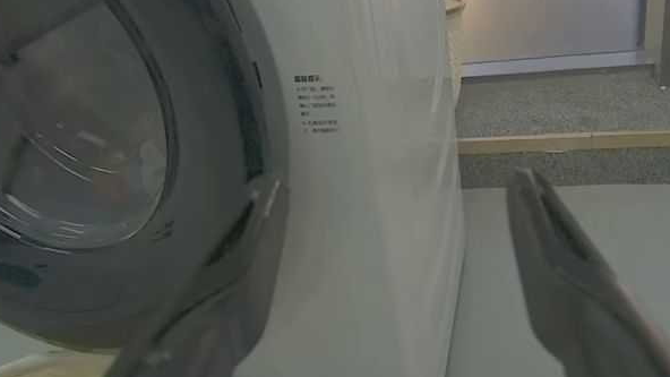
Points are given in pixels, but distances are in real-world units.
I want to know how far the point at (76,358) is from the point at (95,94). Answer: 28.8 centimetres or so.
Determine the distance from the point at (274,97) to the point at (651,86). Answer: Best guess: 107.9 centimetres.
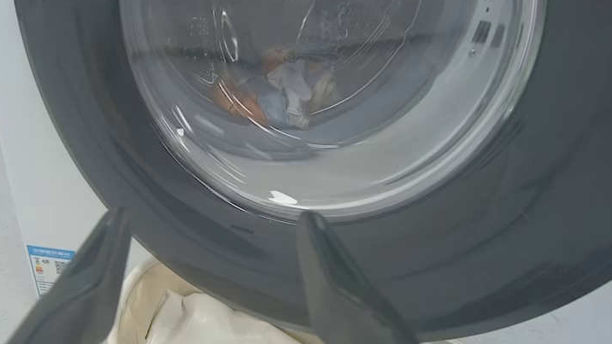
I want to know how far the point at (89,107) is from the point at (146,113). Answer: 5.7 centimetres or so.
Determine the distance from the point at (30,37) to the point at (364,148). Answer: Best guess: 36.3 centimetres.
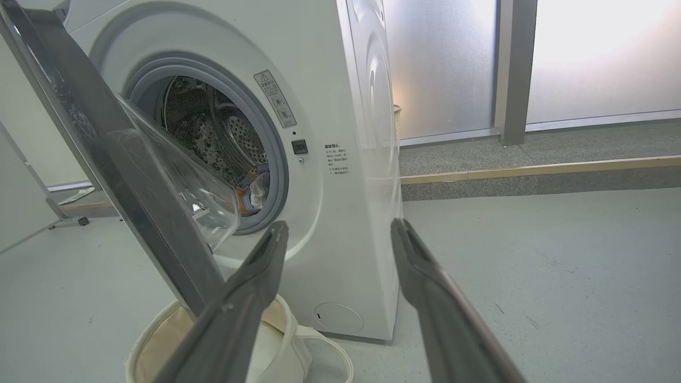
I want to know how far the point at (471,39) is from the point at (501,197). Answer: 67.0 centimetres or so.
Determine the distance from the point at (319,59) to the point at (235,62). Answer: Best guess: 13.4 centimetres.
